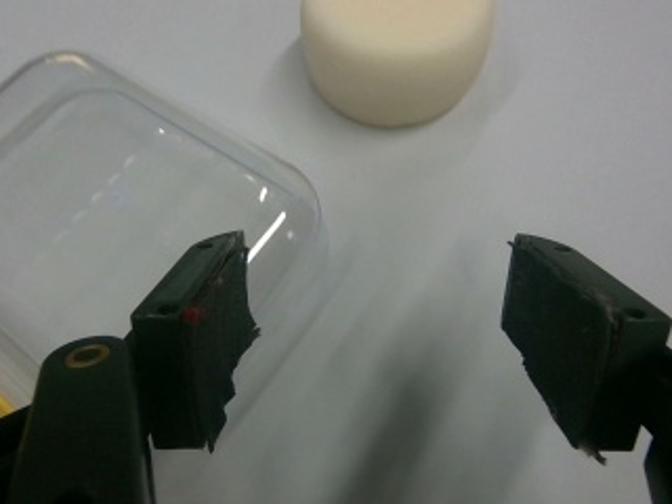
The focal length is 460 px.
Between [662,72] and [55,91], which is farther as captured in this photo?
[55,91]

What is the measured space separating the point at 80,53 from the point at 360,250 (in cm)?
15.7

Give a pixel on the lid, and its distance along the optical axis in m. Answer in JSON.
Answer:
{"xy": [99, 221], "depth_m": 0.164}

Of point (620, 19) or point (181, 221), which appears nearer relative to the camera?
point (181, 221)

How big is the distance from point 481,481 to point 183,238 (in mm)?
119

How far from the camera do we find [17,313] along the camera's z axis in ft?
0.498

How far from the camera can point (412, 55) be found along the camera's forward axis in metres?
0.136

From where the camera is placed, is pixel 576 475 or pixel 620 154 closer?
pixel 576 475

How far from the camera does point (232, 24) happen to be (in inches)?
7.84

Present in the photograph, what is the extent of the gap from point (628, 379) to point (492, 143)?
112 millimetres

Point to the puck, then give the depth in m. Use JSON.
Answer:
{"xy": [397, 53], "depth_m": 0.136}

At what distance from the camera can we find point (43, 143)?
0.180 metres

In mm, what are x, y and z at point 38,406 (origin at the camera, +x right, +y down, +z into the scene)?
(-36, 19, 55)

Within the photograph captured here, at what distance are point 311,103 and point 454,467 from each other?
135 millimetres

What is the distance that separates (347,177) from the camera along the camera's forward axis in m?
0.162

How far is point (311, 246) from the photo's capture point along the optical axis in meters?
0.153

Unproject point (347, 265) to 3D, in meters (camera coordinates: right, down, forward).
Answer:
(0.004, 0.004, 0.149)

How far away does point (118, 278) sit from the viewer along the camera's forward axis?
0.154 metres

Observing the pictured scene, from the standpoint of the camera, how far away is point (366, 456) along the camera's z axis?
0.127 meters
